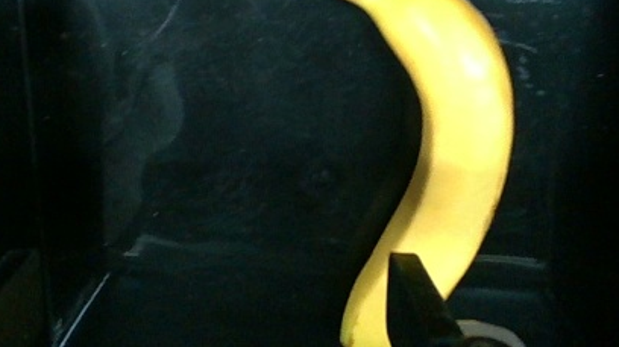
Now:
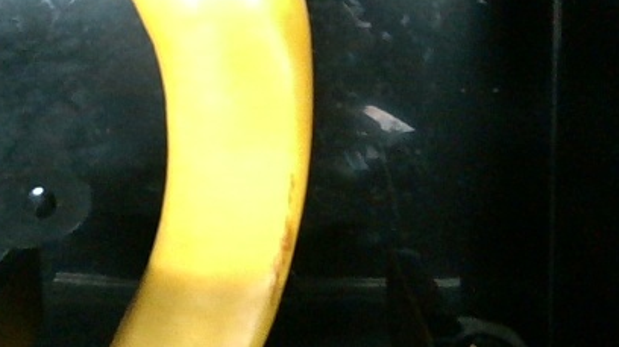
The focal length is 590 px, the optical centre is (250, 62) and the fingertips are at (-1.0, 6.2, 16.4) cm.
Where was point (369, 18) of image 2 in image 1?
[531, 82]
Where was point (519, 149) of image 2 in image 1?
[617, 163]
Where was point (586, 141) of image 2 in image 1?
out of view
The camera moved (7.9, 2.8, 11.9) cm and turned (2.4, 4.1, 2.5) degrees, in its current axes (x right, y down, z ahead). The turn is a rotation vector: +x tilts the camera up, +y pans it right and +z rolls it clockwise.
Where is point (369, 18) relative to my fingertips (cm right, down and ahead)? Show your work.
Same point in image 1: (531, 82)
Lens distortion: small
Corrected for the turn = (531, 82) rotated by (-2.4, -4.1, -2.5) degrees = (482, 95)
Parallax in x = 482 - 369 = 113 px
Pixels from centre = 482 - 250 = 232 px
Depth = (focal length · move right - pixels from centre · move ahead) / parallax = (590 · 7.9 - 232 · 11.9) / 113 = (4661 - 2760.8) / 113 = 1900.2 / 113 = 16.8 cm
Right of the camera = (x - centre x) · depth / focal length = (369 - 250) · 16.8 / 590 = 3.4 cm
Down from the camera = (y - centre y) · depth / focal length = (18 - 62) · 16.8 / 590 = -1.3 cm
Offset = (right, down, depth) - fingertips = (3.4, -1.3, 16.8) - (-1.0, 6.2, 16.4) = (4.4, -7.5, 0.4) cm
Between the fingers? no
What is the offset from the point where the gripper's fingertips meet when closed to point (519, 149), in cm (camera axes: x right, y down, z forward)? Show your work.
Same point in image 1: (617, 163)
Lens distortion: too large to triangulate
Estimated depth ≈ 16.3 cm
Right of the camera = (x - centre x) · depth / focal length = (519 - 250) · 16.3 / 590 = 7.4 cm
Down from the camera = (y - centre y) · depth / focal length = (149 - 62) · 16.3 / 590 = 2.4 cm
Offset = (right, down, depth) - fingertips = (7.4, 2.4, 16.3) - (-1.0, 6.2, 16.4) = (8.4, -3.8, -0.1) cm
Between the fingers? no
